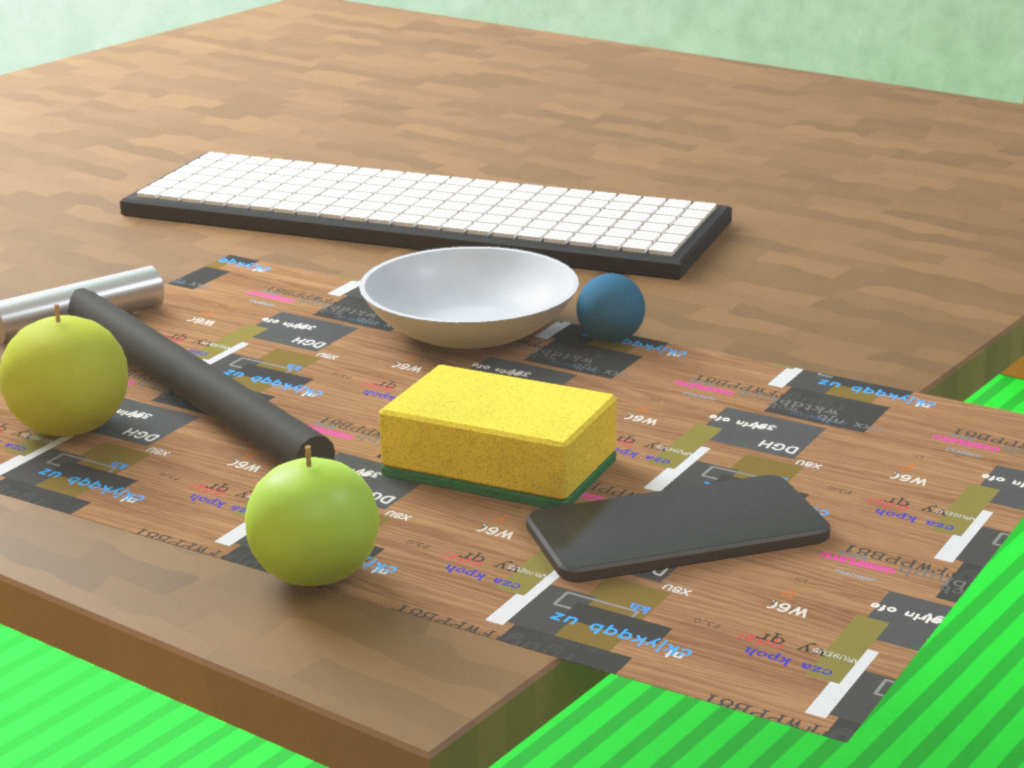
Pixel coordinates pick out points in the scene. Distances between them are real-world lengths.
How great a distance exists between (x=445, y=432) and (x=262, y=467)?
110 millimetres

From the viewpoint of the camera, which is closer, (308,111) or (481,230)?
(481,230)

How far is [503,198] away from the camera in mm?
1453

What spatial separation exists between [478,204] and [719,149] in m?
0.271

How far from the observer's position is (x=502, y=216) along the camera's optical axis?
4.625 ft

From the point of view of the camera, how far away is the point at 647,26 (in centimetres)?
395.8

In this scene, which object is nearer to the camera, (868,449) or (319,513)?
(319,513)

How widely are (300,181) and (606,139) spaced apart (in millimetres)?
289

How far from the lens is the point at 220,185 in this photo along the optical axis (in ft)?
4.889

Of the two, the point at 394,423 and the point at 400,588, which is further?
the point at 394,423

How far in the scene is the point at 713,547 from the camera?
96.1 centimetres

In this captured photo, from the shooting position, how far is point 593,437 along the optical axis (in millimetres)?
1034

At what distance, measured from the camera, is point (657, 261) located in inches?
52.41

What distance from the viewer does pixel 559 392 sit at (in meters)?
1.060

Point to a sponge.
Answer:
(499,436)

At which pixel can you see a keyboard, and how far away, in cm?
(434,213), 141.8 cm

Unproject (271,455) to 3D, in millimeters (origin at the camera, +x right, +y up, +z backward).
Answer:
(-130, -39, -1067)

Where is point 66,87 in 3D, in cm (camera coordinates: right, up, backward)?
(-41.3, 27.5, -183.2)

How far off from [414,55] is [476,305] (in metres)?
0.705
